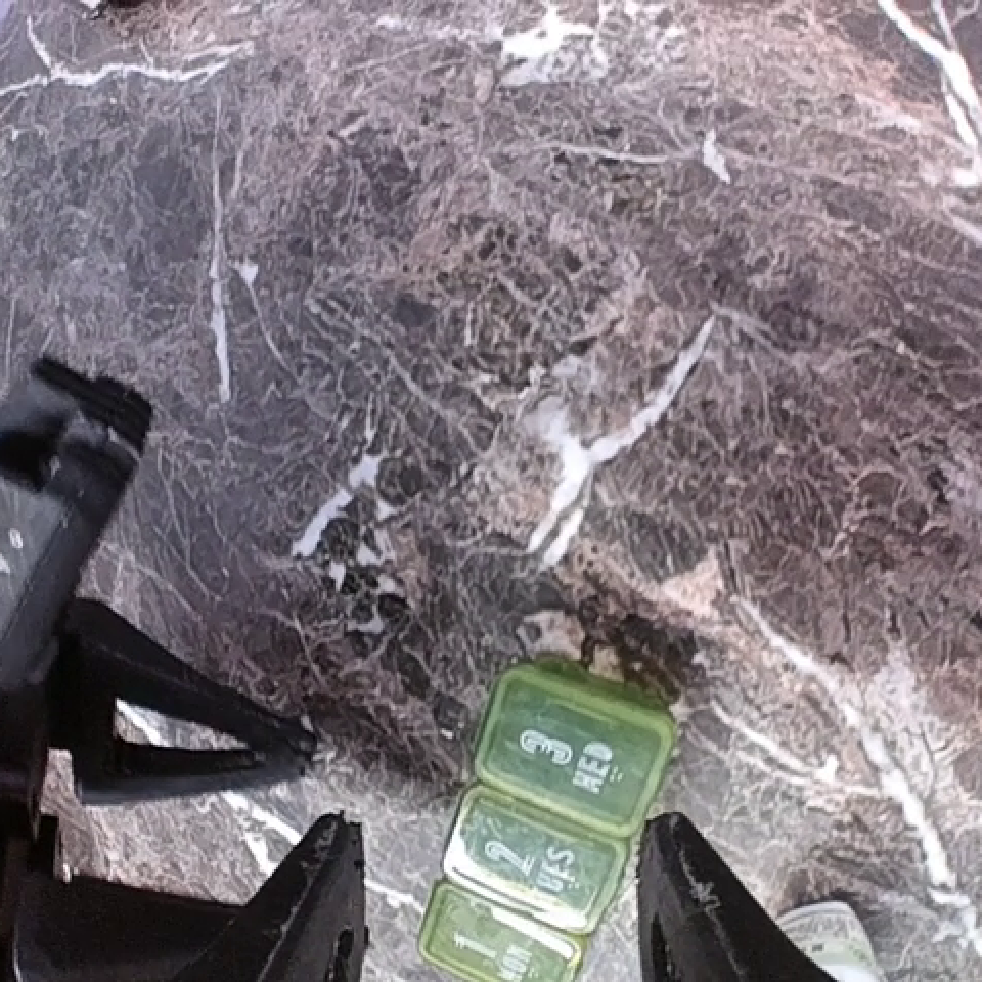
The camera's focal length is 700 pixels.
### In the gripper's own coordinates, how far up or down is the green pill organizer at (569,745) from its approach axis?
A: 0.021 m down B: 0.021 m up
A: 0.021 m down

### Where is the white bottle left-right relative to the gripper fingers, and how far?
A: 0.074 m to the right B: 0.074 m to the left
A: 0.074 m to the right

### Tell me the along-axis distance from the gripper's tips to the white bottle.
0.009 m.

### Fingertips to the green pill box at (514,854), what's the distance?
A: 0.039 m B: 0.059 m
B: 0.059 m

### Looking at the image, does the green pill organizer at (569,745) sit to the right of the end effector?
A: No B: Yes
B: Yes

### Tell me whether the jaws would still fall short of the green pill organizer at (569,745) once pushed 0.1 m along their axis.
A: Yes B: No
B: No

